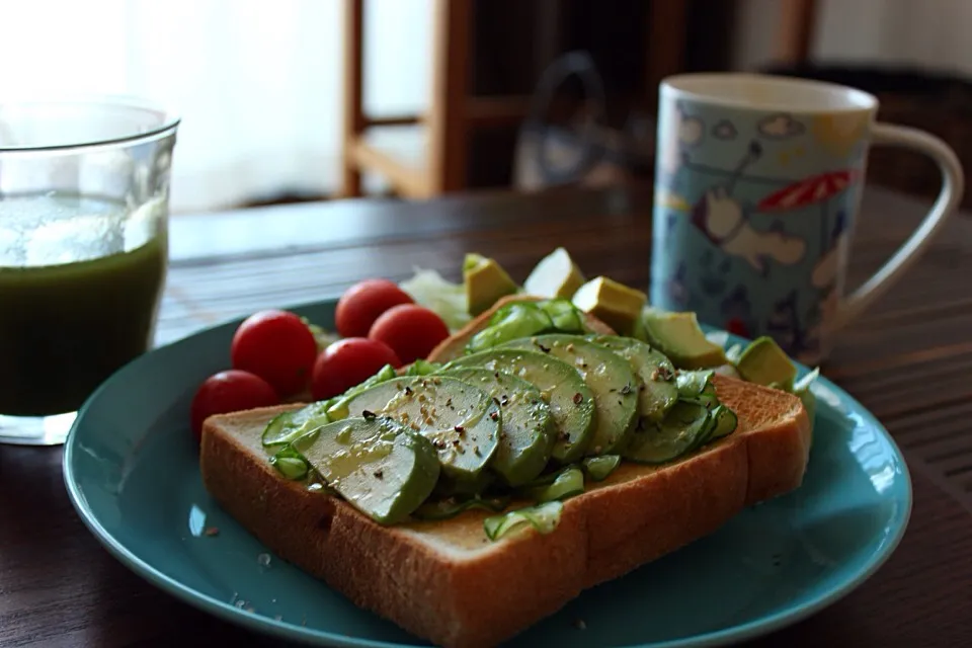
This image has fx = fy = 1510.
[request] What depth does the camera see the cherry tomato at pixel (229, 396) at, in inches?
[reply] That's 17.7 inches.
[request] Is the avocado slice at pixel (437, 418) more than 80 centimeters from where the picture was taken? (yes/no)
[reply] no
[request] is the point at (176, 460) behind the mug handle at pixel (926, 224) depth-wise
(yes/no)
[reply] no
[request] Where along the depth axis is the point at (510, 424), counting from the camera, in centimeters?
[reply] Looks like 39.7 centimeters.
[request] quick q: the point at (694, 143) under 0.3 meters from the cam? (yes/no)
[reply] no
